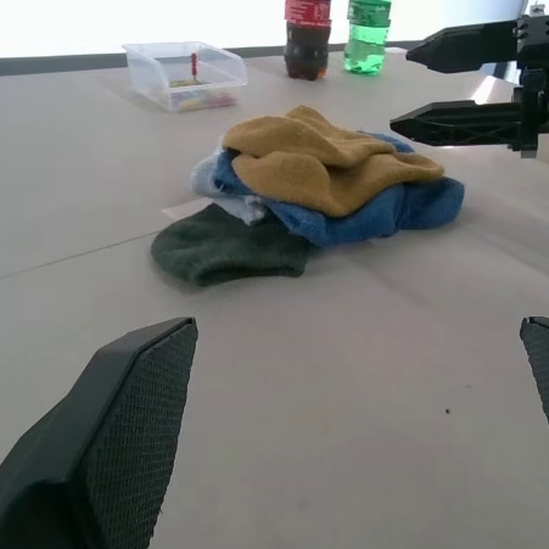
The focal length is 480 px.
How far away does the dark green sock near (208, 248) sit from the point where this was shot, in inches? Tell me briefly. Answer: Along the camera's viewing axis, the dark green sock near (208, 248) is 11.9 in out.
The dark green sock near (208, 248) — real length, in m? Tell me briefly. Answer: The estimate for the length of the dark green sock near (208, 248) is 0.093 m.
